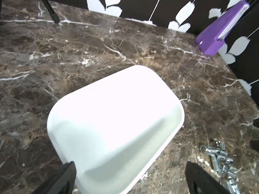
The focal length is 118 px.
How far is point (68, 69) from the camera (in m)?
0.29
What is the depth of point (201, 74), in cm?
48.4
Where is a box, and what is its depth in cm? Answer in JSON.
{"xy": [112, 117], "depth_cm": 26.4}
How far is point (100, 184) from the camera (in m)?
0.20
